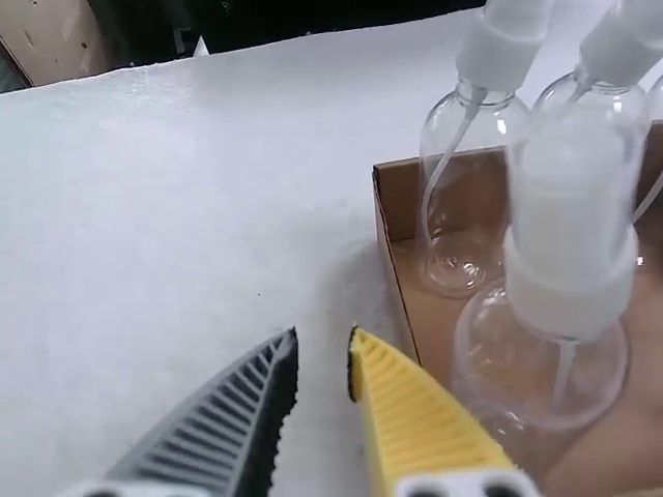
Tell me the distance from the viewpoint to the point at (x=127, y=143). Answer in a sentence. The camera sees the point at (x=127, y=143) at a depth of 34 centimeters.
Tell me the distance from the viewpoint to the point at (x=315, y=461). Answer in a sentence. The camera sees the point at (x=315, y=461) at a depth of 18 centimeters.
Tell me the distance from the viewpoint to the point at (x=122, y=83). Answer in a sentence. The camera sees the point at (x=122, y=83) at a depth of 40 centimeters.
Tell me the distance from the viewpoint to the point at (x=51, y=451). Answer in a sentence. The camera sees the point at (x=51, y=451) at a depth of 20 centimeters.
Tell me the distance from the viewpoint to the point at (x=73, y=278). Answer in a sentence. The camera sees the point at (x=73, y=278) at a depth of 26 centimeters.
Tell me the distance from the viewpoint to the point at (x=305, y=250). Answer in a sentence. The camera sees the point at (x=305, y=250) at a depth of 26 centimeters.
